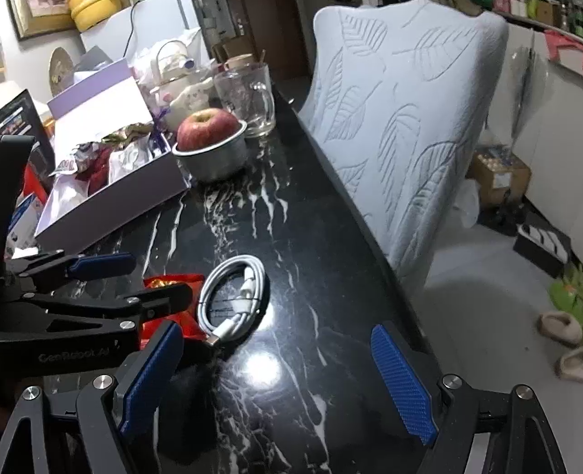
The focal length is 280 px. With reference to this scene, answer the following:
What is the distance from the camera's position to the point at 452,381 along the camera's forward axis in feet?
0.23

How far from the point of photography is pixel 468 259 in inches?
41.27

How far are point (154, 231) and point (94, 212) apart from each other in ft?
0.30

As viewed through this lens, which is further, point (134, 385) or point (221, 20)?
point (221, 20)

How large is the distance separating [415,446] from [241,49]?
5.115 ft

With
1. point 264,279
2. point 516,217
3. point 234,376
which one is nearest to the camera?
point 234,376

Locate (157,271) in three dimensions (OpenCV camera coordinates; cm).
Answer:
(-12.9, 3.3, 24.7)

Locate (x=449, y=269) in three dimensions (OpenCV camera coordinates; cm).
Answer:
(66.3, 12.9, 103.9)

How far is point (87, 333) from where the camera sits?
90 mm

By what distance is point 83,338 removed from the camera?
88mm

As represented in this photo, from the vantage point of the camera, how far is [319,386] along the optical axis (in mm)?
154

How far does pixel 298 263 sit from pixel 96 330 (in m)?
0.16

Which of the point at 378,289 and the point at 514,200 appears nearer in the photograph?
the point at 378,289

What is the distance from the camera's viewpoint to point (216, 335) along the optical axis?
0.569 feet

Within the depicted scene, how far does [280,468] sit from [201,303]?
131 mm

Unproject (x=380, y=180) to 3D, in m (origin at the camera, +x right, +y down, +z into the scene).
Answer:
(0.129, -0.082, 0.385)

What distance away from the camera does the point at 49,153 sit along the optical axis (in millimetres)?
444

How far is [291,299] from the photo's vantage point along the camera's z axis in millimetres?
204

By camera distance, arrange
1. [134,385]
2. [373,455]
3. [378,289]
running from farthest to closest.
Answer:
1. [378,289]
2. [373,455]
3. [134,385]

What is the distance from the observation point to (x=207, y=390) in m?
0.16

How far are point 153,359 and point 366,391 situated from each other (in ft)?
0.41

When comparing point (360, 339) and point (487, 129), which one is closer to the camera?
point (360, 339)

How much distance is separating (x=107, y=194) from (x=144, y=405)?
30.3 cm
